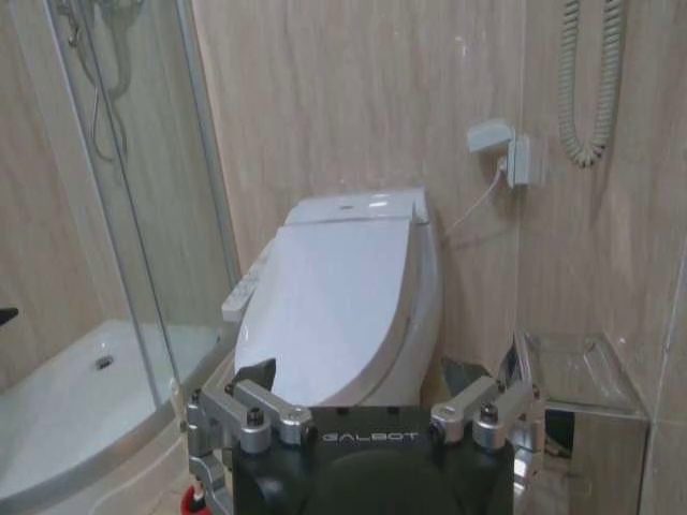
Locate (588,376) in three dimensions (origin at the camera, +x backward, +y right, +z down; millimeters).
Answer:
(-417, 294, 102)

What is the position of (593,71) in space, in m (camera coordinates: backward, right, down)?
(-0.426, 0.306, -0.179)

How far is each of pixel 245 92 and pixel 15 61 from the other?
1.079m

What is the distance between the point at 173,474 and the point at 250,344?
68.6 centimetres

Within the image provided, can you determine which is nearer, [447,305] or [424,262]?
[424,262]

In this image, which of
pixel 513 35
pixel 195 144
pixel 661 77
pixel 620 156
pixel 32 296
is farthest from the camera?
pixel 32 296

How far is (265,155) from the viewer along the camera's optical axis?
4.275ft

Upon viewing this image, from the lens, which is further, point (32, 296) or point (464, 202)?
point (32, 296)

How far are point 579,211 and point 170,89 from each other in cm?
126.9

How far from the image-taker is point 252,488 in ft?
0.393

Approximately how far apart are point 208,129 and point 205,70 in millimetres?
159

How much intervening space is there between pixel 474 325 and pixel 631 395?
2.931 ft

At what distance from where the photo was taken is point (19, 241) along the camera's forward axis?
1492 millimetres

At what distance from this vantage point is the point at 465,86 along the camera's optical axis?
1.049 metres

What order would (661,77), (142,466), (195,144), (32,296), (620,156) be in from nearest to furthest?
(661,77)
(620,156)
(142,466)
(195,144)
(32,296)

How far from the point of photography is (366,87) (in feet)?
3.698

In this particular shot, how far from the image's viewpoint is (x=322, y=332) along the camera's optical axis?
0.735 metres

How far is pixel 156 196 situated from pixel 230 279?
413 mm

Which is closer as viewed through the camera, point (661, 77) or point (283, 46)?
point (661, 77)

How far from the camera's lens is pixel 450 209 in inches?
46.05

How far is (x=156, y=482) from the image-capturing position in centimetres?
112.0

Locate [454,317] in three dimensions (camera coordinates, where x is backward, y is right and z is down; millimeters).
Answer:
(-1262, 394, 146)

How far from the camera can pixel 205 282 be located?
1410 mm
